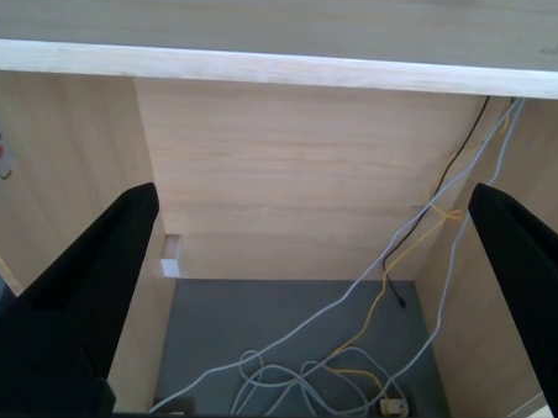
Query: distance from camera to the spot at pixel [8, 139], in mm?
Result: Approx. 432 millimeters
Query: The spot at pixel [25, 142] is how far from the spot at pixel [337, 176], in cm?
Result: Approx. 71.8 centimeters
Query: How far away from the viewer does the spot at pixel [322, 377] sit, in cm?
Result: Approx. 116.1 centimeters
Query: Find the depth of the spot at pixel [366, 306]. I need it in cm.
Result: Approx. 130.0 centimeters
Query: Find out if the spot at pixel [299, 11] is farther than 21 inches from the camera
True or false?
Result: False
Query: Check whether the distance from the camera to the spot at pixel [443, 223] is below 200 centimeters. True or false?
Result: True
